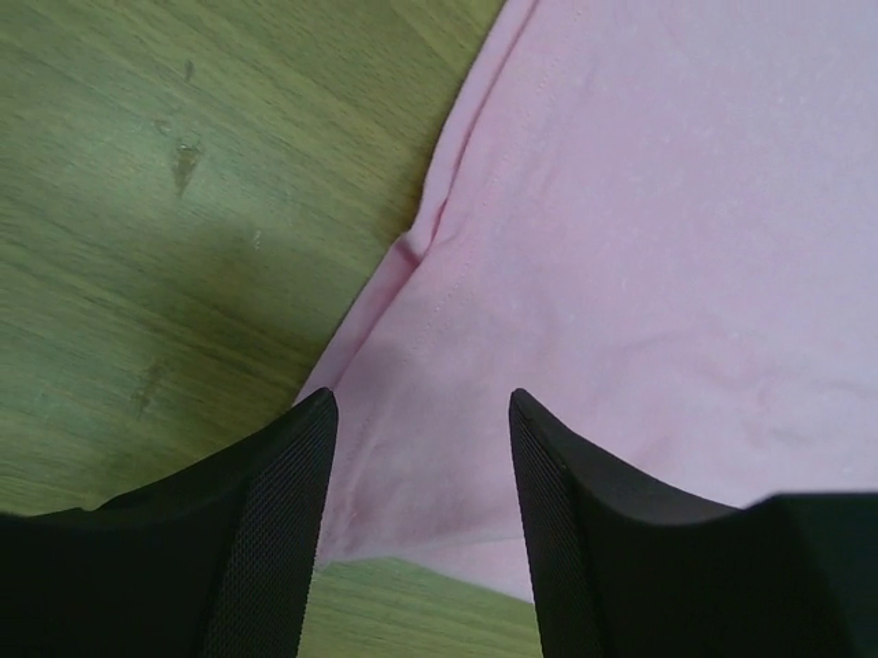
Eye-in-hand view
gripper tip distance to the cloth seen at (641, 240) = 12.0 centimetres.
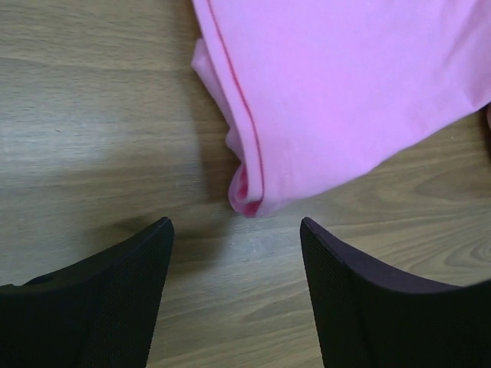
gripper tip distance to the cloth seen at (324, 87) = 10.2 centimetres.
